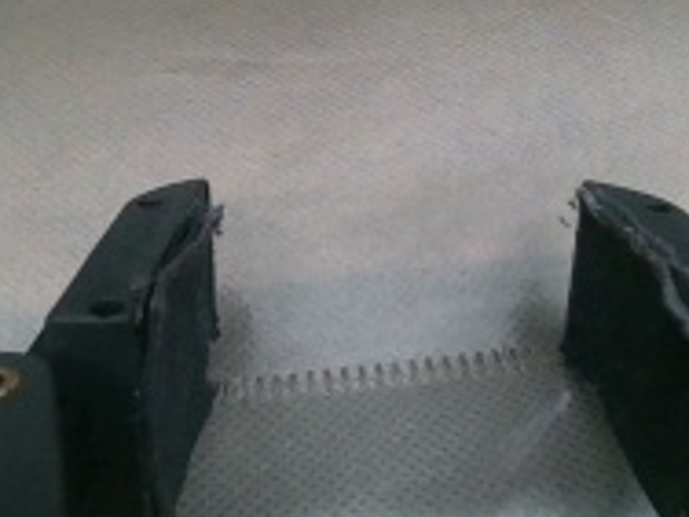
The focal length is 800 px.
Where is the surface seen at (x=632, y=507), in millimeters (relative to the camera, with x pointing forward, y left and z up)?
(97, -34, -29)

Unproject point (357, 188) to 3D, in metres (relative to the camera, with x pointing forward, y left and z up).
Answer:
(0.140, -0.002, 0.012)

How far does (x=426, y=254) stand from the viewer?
135mm

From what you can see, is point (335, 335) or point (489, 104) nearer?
point (335, 335)

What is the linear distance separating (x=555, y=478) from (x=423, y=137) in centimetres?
6.8

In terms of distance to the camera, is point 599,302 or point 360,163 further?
point 360,163

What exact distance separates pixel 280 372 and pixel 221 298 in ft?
0.050

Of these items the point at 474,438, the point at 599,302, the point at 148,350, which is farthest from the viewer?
the point at 474,438

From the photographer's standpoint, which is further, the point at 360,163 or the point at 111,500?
the point at 360,163

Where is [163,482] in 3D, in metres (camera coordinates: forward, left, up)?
(0.078, 0.018, -0.022)

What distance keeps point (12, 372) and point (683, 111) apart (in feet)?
0.425

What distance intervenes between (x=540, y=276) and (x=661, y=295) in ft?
0.145

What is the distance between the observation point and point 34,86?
0.148m

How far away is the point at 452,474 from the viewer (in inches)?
4.62

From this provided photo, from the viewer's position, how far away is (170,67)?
151mm

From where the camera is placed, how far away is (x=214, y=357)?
113mm

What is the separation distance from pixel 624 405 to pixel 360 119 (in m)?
0.076

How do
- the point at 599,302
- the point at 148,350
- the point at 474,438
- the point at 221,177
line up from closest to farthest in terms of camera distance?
the point at 148,350
the point at 599,302
the point at 474,438
the point at 221,177

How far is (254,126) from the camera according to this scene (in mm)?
146

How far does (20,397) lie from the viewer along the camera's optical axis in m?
0.064

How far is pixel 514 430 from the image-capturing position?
10.5 cm

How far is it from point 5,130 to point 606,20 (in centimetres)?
11.9

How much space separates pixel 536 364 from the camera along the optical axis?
0.353ft
